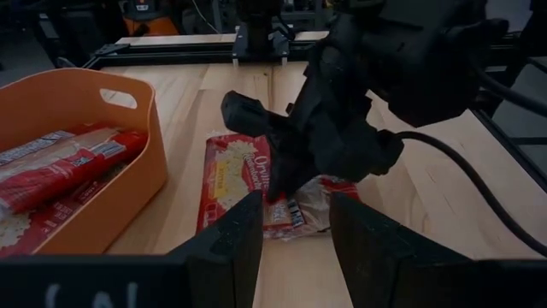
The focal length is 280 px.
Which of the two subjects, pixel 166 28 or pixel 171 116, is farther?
pixel 166 28

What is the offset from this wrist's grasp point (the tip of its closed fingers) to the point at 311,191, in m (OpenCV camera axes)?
(0.032, 0.021, 0.215)

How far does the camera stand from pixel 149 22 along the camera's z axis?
95.26 inches

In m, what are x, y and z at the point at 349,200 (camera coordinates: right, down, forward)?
(0.025, 0.015, 0.095)

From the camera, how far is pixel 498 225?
29.8cm

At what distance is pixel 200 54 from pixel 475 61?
55.7cm

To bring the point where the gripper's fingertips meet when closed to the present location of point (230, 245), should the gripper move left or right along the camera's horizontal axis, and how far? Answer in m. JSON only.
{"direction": "left", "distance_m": 0.020}

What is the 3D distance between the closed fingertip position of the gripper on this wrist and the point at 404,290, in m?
0.06

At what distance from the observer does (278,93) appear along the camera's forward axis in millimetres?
511

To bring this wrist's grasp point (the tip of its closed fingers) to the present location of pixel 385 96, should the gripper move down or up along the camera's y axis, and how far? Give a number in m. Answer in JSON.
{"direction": "up", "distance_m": 0.061}

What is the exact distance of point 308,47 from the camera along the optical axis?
0.61 meters

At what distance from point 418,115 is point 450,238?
17.6 centimetres

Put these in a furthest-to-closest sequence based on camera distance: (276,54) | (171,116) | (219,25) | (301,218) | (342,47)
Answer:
(219,25)
(276,54)
(171,116)
(301,218)
(342,47)

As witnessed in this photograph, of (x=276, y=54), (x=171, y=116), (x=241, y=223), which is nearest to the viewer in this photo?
(x=241, y=223)

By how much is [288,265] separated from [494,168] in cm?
30.5

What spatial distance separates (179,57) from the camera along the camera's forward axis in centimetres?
61.1

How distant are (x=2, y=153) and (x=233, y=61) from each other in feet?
1.36

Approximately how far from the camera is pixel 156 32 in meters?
2.45

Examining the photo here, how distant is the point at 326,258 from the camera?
10.77 inches

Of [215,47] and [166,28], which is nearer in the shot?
[215,47]

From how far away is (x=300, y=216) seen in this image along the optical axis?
302mm

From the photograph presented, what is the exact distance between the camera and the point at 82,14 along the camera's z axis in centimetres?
233.7

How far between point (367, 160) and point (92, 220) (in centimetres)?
24.5

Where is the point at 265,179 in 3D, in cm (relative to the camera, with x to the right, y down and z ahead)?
(-1.2, 2.7, 33.5)

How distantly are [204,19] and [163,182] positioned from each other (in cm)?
300.5

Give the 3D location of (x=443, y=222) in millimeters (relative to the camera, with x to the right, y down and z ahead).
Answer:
(184, 72, 302)
